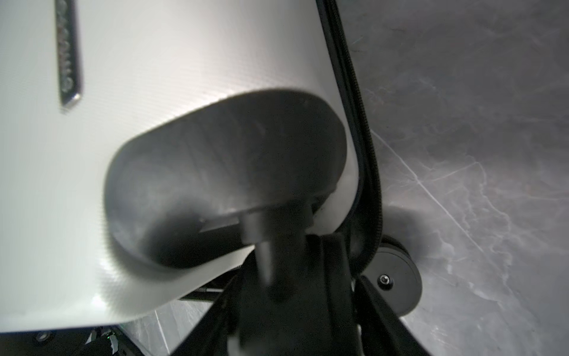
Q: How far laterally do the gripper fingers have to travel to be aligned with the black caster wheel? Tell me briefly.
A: From here, 3 inches right.
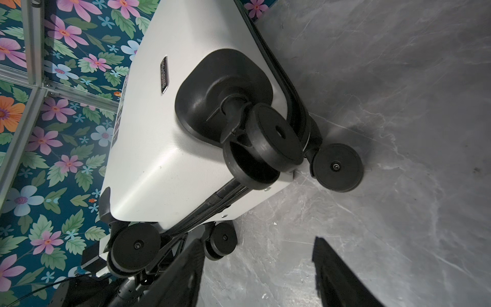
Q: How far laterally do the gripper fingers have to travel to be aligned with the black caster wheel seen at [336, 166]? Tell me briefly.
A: From here, 4 inches right.
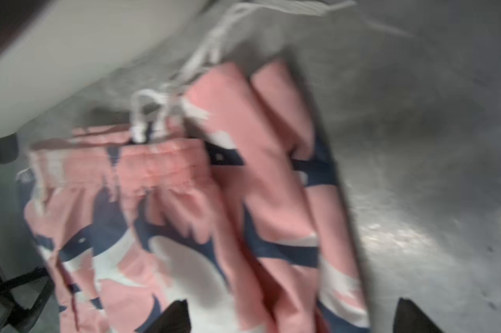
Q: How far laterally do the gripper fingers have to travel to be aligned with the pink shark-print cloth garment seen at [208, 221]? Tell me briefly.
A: From here, 2 inches left.
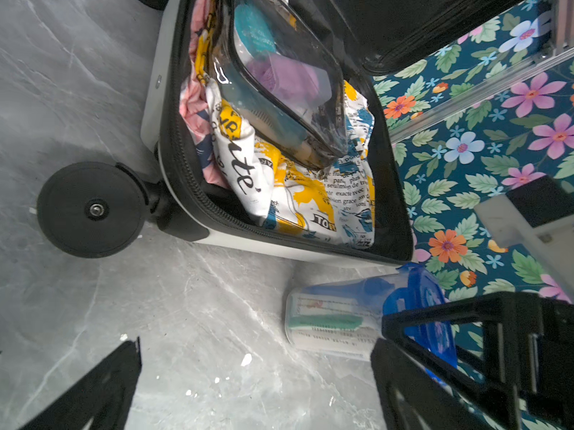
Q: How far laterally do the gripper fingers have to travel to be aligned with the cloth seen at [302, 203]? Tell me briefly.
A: From here, 2 inches right.
